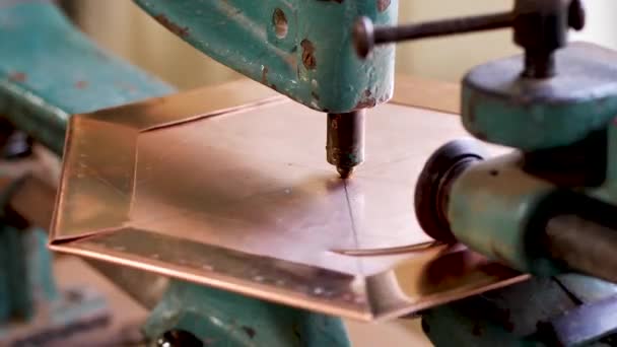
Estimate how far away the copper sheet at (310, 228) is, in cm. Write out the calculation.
Edge pixels: (69, 124), (526, 275)
True span ≈ 31.2 cm
Apparent span = √((526 − 69)² + (275 − 124)²) = 481 px
Focal length ≈ 1740 px
Depth = focal length × true span / apparent span = 1740 × 31.2 / 481 = 112.9 cm
